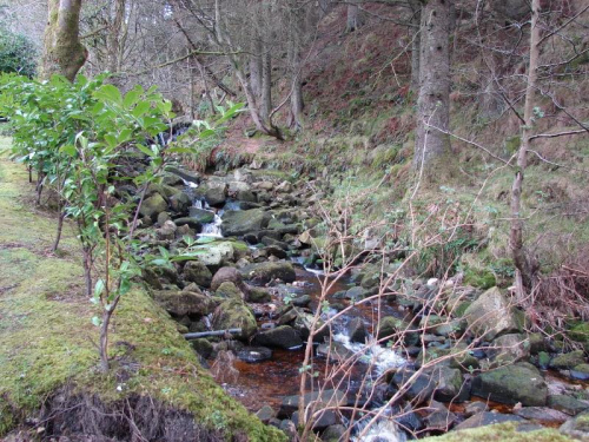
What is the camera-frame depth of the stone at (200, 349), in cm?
532.0
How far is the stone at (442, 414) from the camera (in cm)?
439.5
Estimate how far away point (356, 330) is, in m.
6.307
